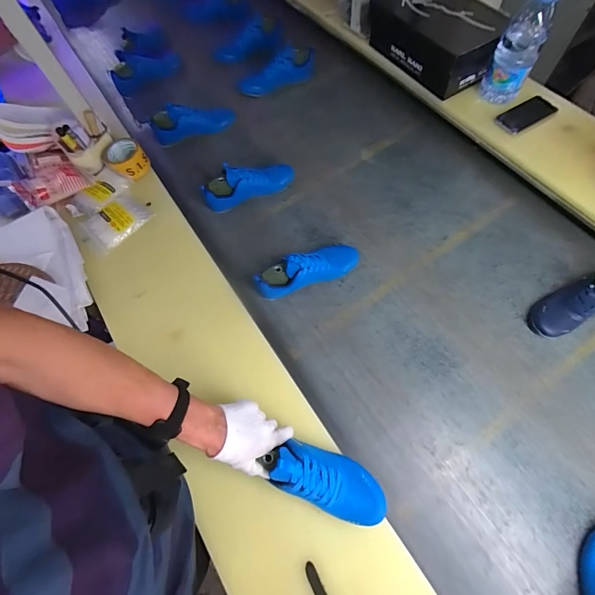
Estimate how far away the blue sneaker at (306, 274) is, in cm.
76.2
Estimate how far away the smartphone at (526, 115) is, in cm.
92.0
